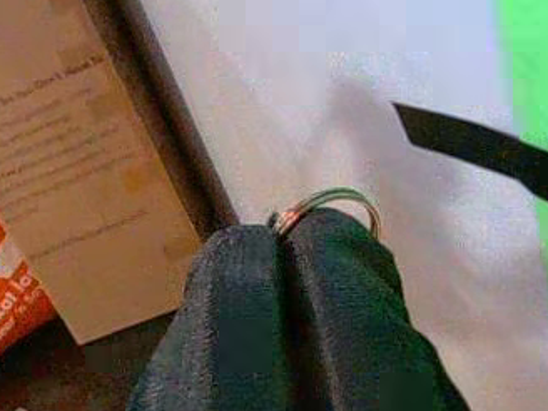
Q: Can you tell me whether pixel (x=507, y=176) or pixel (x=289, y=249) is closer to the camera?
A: Pixel (x=289, y=249)
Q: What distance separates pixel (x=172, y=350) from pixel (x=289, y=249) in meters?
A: Roughly 0.026 m
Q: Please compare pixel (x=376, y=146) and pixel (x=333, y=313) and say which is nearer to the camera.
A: Pixel (x=333, y=313)
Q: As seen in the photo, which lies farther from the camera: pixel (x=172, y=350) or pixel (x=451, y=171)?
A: Pixel (x=451, y=171)
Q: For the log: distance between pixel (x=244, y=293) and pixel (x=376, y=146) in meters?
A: Roughly 0.211 m
